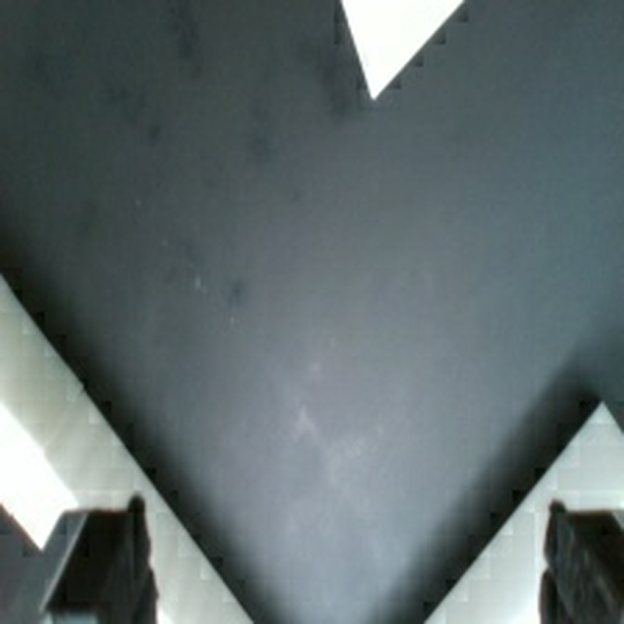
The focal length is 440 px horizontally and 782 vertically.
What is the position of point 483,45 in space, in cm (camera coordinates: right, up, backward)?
(5.8, 5.2, -15.5)

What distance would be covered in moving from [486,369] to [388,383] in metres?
0.039

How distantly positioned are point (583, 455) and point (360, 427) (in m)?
0.088

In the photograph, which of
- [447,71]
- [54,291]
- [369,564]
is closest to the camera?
[447,71]

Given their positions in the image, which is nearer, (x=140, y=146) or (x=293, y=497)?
(x=140, y=146)

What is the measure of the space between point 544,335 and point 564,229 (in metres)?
0.025

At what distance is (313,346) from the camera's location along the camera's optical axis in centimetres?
18.1

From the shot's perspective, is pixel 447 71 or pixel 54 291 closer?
pixel 447 71

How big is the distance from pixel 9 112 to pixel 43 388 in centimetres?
6.0

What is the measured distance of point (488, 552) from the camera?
0.627ft

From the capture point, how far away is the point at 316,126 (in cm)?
16.3

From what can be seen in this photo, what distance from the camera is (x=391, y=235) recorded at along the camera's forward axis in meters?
0.170

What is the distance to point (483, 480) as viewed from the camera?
0.191 m

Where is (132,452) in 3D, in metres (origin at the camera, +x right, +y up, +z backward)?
(-0.081, -0.036, -0.195)

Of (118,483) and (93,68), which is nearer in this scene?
(93,68)

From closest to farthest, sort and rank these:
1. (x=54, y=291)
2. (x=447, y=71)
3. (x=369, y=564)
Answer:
(x=447, y=71)
(x=54, y=291)
(x=369, y=564)

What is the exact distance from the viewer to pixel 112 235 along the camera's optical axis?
0.175 metres

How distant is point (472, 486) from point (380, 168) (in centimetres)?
8.9

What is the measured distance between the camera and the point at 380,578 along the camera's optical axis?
0.203 m

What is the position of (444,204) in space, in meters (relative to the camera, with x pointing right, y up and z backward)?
(0.048, 0.022, -0.167)

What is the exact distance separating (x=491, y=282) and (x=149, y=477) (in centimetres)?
15.3

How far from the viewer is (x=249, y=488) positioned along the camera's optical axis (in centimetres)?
19.6

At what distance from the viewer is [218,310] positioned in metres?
0.180
